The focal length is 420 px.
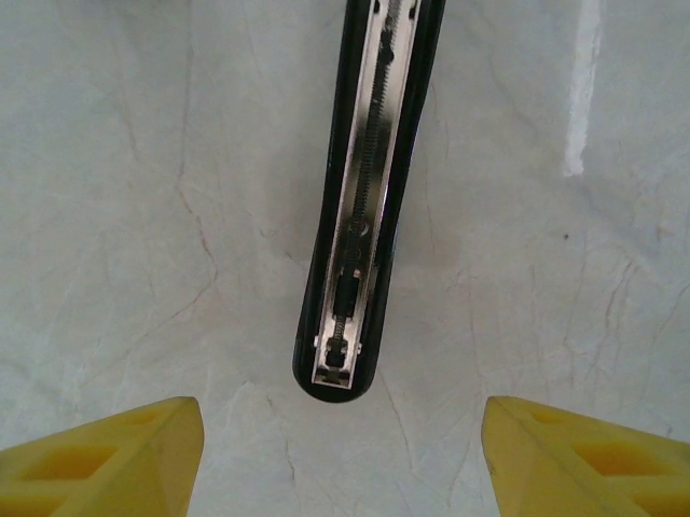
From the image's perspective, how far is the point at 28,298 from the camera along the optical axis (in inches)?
6.63

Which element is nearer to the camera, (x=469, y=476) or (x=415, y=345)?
(x=415, y=345)

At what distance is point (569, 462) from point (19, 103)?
184mm

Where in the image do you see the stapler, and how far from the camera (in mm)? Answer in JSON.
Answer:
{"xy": [361, 215], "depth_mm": 121}

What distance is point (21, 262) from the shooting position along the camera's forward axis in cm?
16.3

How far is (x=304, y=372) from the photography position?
138 millimetres

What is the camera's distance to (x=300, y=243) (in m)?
0.153

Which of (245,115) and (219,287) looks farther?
(219,287)

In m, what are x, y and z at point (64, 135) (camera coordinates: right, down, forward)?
(-0.095, -0.043, 0.145)

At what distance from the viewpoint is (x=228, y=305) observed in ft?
0.535

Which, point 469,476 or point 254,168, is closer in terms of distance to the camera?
point 254,168

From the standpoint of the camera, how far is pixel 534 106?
0.131 m

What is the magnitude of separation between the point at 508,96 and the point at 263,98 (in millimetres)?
77

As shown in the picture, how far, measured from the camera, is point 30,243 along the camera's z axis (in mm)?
160

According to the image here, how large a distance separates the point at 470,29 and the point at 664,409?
0.161m

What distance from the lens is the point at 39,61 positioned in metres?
0.137

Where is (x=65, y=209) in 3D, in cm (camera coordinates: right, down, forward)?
(-10.1, -1.9, 15.4)

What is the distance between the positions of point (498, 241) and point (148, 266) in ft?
0.423
